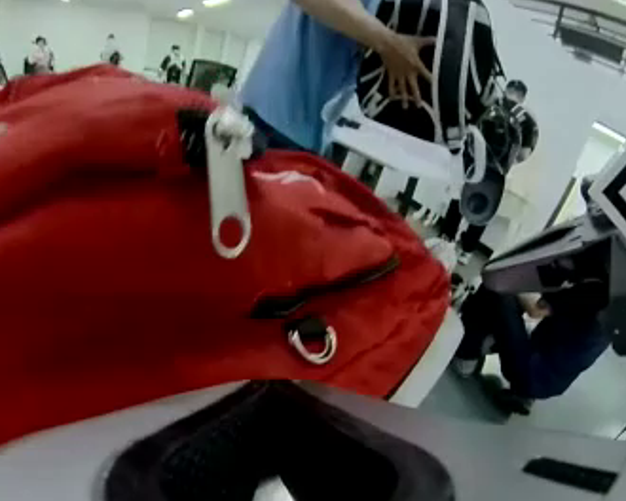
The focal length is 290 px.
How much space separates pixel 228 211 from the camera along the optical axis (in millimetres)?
70

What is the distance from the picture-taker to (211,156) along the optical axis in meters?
0.063

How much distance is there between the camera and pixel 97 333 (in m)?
0.064

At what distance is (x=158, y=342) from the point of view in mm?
83

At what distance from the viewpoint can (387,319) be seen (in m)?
0.204

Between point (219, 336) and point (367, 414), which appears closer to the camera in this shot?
point (367, 414)

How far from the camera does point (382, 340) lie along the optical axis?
0.185 metres

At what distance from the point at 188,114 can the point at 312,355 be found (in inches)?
5.14

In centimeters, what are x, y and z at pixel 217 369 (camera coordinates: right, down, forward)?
(-3.8, 4.9, 10.8)

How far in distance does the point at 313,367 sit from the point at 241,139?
0.123 m

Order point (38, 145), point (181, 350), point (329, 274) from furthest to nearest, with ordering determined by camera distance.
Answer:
point (329, 274) > point (181, 350) > point (38, 145)

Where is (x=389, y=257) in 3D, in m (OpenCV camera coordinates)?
(0.062, 0.005, 0.232)

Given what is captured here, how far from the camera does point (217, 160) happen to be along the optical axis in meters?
0.064

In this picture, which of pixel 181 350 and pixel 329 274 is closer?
pixel 181 350

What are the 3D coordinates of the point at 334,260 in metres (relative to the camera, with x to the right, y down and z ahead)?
(0.012, 0.006, 0.160)

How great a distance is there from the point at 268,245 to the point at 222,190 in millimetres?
42

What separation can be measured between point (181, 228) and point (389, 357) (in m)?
0.152

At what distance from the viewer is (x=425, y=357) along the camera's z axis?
0.217m

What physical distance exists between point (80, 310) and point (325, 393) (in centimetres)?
8.2

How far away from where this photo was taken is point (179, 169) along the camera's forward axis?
0.199 ft

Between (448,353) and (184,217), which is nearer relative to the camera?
(184,217)

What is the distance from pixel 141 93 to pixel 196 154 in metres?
0.021

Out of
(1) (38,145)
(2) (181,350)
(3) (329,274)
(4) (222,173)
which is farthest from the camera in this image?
(3) (329,274)
